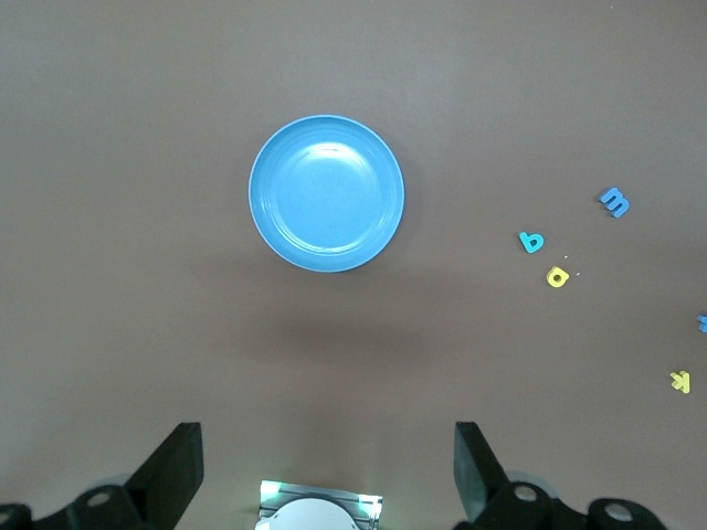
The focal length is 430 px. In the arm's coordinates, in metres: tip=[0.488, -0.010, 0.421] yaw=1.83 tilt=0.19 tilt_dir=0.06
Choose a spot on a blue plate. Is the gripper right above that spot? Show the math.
Blue plate: at (327, 190)
Spot straight below the gripper: (360, 230)
Offset right in the image ≈ -0.042 m
Offset up in the image ≈ 0.053 m
Image right, in the arm's axes = (cos(yaw), sin(yaw)) = (cos(1.83), sin(1.83)) = (-0.256, 0.967)
Image up, in the arm's axes = (-sin(yaw), cos(yaw)) = (-0.967, -0.256)
Move = offset right × image right + offset up × image up = -0.042 × (-0.256, 0.967) + 0.053 × (-0.967, -0.256) = (-0.040, -0.054) m
Goal = tip + move = (0.488, -0.010) + (-0.040, -0.054) = (0.448, -0.064) m
Length of the move = √((-0.040)² + (-0.054)²) = 0.067 m
Lined up (within 0.02 m)? 0.067 ≥ 0.02, so no
